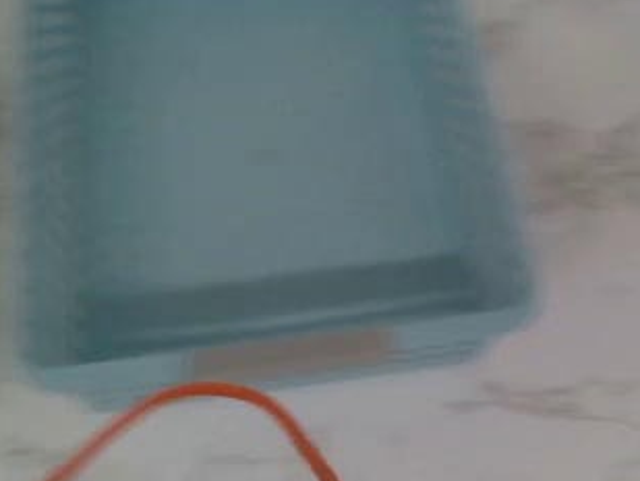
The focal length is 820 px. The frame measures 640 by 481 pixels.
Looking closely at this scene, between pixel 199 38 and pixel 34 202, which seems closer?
pixel 34 202

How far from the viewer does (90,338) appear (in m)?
0.401

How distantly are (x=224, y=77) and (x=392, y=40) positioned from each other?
0.101m

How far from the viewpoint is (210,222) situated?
432 mm

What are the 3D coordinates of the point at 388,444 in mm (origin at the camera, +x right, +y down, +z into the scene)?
(33, 97, 382)

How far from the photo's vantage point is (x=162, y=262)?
0.422 metres

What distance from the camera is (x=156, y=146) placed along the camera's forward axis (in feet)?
1.489

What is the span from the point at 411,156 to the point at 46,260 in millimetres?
197

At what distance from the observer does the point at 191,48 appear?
484mm

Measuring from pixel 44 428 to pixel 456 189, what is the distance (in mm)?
232

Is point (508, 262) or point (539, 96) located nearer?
point (508, 262)

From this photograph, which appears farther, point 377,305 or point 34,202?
point 377,305

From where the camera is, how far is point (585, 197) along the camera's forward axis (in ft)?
1.458

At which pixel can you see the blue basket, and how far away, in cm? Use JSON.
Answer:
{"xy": [255, 351], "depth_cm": 31.6}

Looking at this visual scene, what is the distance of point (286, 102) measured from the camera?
0.467 meters

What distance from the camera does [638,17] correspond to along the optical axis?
0.504m

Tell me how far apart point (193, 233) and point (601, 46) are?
270mm

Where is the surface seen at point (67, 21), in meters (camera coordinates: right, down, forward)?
(-0.137, -0.119, 0.463)
